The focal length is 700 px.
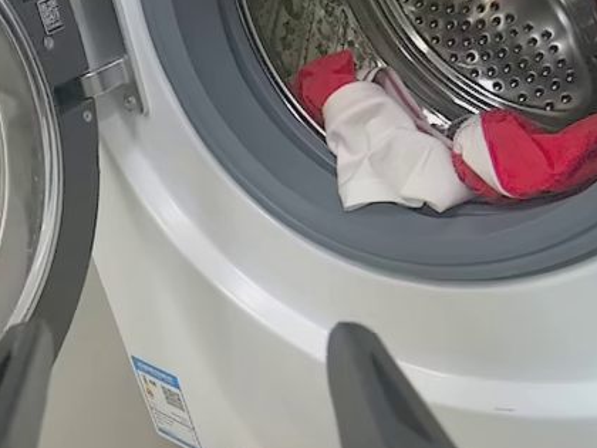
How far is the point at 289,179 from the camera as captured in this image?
432 mm

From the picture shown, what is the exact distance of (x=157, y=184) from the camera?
0.49m

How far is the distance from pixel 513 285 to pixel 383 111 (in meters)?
0.13

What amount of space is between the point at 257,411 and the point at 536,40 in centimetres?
37.9

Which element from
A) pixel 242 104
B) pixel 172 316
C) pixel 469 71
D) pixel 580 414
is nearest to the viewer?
pixel 580 414

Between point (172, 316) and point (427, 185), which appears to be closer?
point (427, 185)

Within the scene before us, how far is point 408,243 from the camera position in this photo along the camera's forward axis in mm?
404

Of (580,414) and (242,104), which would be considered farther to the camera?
(242,104)

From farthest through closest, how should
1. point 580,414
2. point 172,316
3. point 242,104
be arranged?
point 172,316
point 242,104
point 580,414

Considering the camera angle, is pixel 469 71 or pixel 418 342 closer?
pixel 418 342

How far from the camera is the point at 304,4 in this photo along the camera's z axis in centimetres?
55.6

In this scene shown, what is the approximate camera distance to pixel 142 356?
607mm

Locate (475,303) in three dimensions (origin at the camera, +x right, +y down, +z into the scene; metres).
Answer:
(0.094, 0.043, 0.400)

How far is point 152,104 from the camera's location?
45.9cm

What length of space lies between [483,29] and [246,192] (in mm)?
300

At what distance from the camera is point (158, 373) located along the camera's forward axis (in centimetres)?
60.9

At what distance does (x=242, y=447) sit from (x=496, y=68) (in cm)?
38.8

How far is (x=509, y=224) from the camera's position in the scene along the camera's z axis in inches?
15.26

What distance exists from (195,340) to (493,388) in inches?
9.03

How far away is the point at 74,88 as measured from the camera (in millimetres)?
425

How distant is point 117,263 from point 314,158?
190 mm

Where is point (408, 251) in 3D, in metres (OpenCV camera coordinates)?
(0.059, 0.015, 0.403)

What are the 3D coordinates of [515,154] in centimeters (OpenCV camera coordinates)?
(11.1, -3.6, 38.9)
